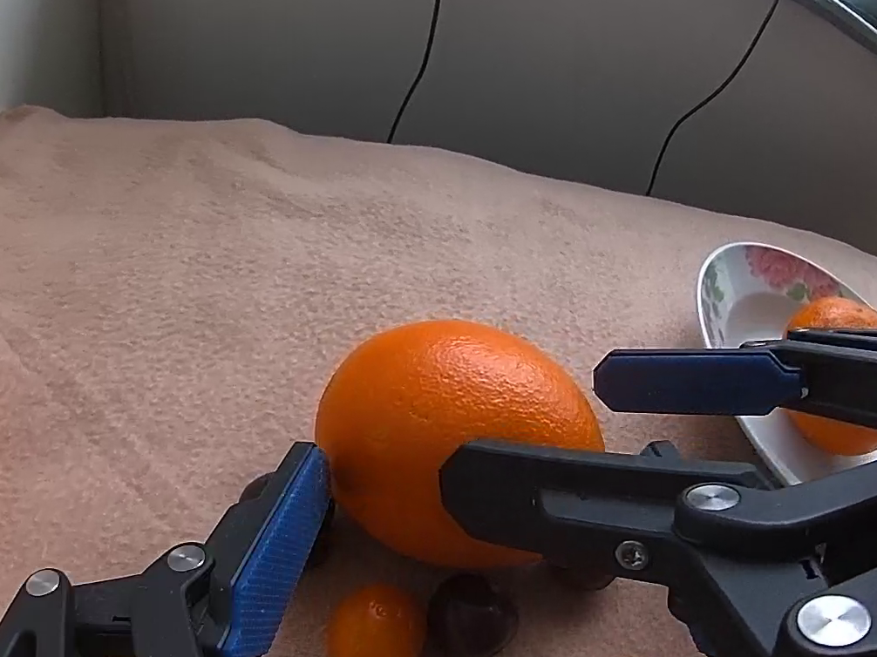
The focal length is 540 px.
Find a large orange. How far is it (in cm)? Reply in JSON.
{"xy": [428, 389], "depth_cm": 11.6}
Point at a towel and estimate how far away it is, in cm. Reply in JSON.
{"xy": [118, 314], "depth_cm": 16.0}
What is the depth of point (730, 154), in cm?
47.1
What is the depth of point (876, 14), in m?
0.419
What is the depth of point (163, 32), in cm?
32.1
